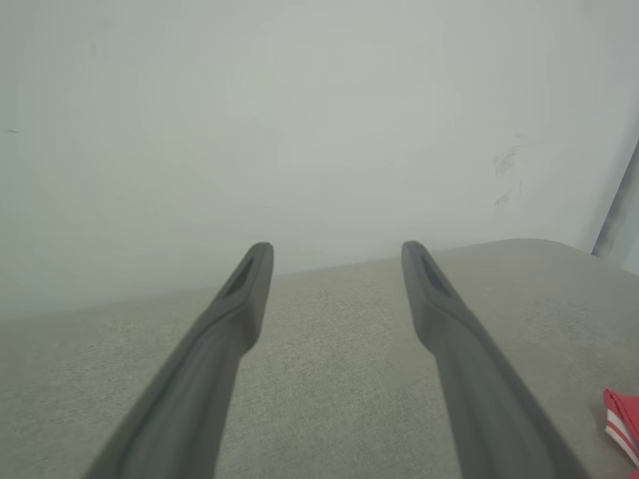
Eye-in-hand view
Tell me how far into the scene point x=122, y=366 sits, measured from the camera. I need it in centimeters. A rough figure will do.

Looks like 28 cm.

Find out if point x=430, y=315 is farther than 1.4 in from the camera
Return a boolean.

true

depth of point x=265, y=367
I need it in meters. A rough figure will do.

0.27 m from the camera.

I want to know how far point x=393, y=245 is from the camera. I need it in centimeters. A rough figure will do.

The depth is 66 cm.

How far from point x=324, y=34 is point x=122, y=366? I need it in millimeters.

Roughly 472 mm in a straight line.

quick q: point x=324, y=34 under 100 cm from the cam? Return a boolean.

true

